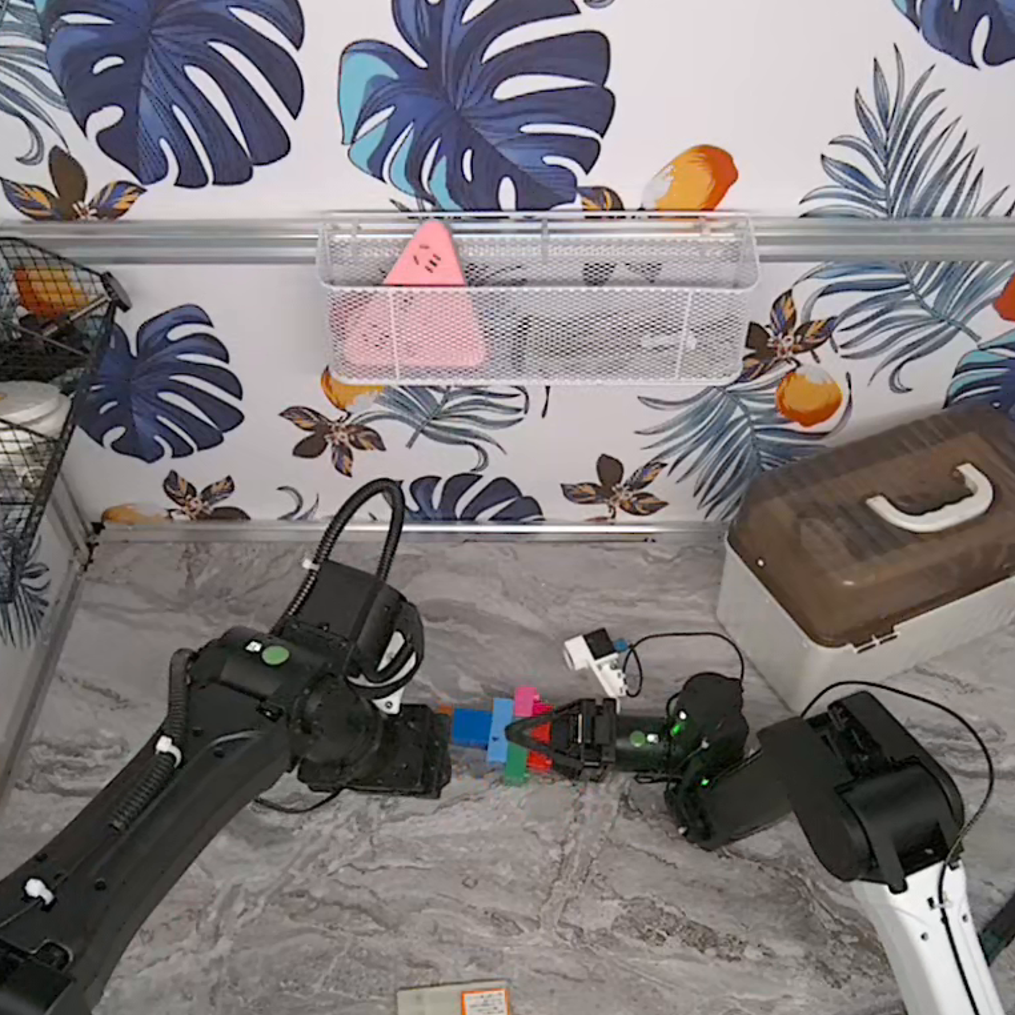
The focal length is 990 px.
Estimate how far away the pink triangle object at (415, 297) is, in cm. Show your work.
Edges: (415, 225), (415, 369)
Physical size ≈ 12.7 cm
Apparent size = 369 - 225 = 144 px
Depth = focal length × physical size / apparent size = 990 × 12.7 / 144 = 87.3 cm
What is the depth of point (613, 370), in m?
0.930
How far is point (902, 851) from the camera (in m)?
0.674
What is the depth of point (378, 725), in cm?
71.6
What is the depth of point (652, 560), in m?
1.218
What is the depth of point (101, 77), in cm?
85.2
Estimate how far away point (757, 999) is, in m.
0.879
